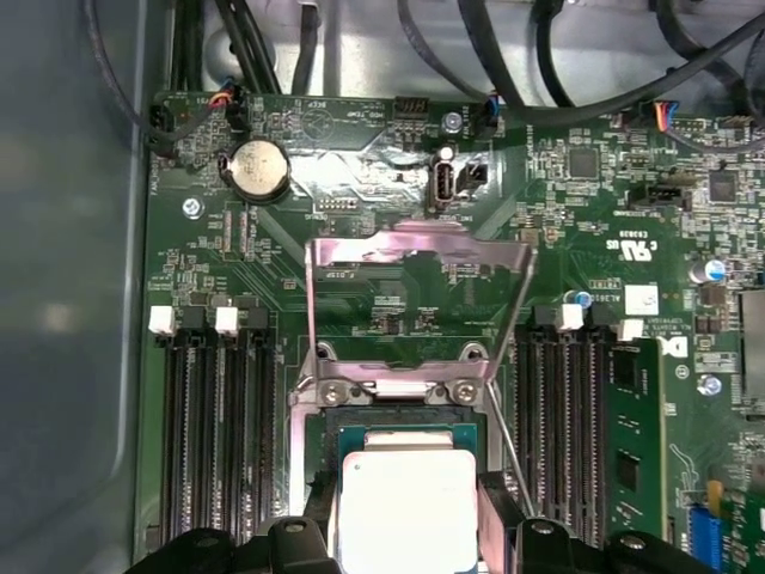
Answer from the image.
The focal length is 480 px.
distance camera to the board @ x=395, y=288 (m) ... 0.174
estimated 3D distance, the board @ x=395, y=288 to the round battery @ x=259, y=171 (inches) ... 2.5
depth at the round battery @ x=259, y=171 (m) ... 0.167
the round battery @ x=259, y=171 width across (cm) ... 2.5
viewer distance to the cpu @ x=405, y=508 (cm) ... 14.1
